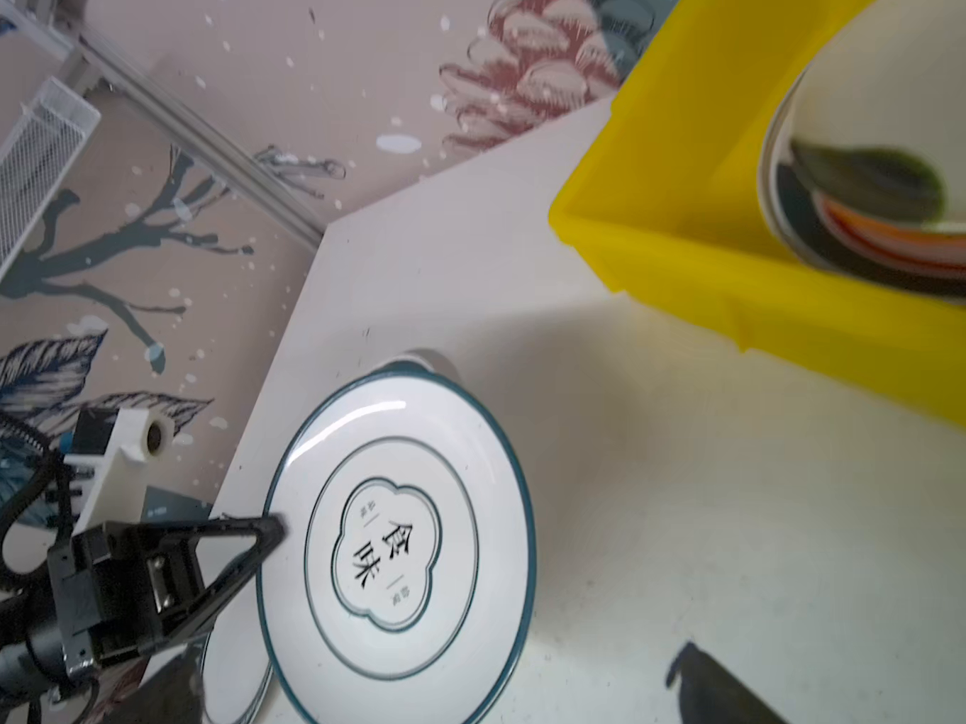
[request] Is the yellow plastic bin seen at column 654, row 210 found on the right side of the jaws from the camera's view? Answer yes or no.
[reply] yes
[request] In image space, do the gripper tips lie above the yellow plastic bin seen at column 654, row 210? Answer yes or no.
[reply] no
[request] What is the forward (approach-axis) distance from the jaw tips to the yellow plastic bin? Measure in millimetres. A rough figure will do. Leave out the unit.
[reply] 269
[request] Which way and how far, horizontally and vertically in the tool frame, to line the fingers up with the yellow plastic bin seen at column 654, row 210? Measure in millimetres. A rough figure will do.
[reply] right 142, up 52
